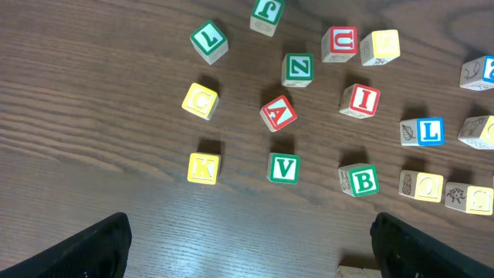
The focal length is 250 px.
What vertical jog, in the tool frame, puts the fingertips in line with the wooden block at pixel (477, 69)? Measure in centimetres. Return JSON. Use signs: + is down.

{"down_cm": -1.9}

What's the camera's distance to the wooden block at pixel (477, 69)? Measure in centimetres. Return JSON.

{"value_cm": 28.6}

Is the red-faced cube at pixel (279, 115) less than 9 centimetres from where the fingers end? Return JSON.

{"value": false}

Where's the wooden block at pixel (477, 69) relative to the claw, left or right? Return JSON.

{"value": "right"}

